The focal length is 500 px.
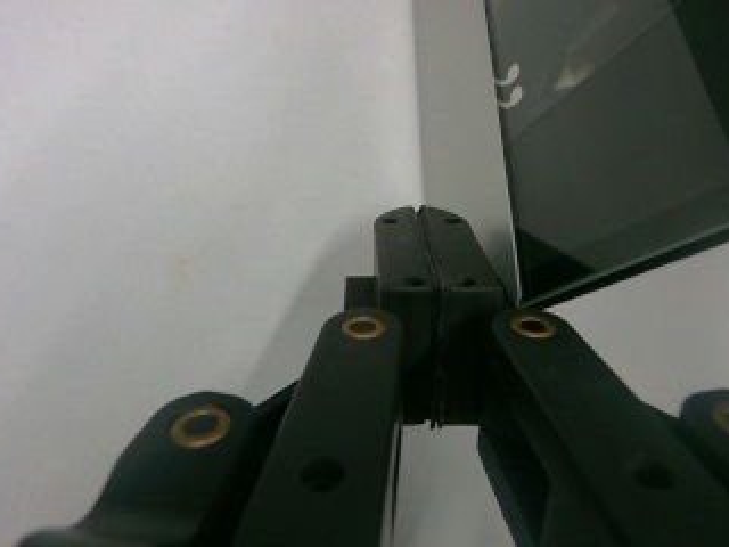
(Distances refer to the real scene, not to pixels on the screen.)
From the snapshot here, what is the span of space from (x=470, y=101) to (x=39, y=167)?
0.329 feet

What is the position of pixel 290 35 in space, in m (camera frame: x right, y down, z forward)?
(-0.020, -0.063, 0.132)

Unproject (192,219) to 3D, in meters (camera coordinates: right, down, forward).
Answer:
(-0.037, -0.012, 0.109)

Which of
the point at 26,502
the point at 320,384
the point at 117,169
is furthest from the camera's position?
the point at 117,169

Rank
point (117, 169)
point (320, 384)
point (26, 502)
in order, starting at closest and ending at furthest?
point (320, 384), point (26, 502), point (117, 169)

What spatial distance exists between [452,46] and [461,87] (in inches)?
0.65

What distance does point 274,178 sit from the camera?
11.6cm

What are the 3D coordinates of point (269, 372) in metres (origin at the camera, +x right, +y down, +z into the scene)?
(-0.019, 0.020, 0.100)

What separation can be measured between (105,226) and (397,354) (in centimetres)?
7.3

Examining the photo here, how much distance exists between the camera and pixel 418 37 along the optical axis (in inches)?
5.50

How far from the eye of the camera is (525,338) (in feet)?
0.231

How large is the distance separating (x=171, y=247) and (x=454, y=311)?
0.204 ft

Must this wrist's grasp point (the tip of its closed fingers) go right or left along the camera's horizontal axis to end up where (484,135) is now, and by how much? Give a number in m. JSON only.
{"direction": "right", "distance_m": 0.020}

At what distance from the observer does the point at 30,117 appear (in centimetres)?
11.1

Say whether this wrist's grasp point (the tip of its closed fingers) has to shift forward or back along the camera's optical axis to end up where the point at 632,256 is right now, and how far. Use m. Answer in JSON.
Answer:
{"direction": "back", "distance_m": 0.034}

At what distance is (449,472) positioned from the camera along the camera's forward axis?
98 millimetres

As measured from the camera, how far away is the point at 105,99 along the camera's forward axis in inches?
4.56

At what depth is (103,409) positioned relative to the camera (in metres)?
0.093

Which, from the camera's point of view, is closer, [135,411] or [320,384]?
[320,384]

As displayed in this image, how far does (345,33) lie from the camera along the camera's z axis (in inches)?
5.33

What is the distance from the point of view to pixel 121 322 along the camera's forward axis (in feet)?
0.325

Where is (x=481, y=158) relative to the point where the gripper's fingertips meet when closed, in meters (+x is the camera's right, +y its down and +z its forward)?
(0.019, -0.023, 0.010)

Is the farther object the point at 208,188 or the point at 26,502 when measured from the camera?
the point at 208,188

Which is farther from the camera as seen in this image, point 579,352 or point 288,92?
point 288,92

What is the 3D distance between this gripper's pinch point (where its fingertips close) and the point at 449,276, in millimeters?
26

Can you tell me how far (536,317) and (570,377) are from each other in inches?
0.53
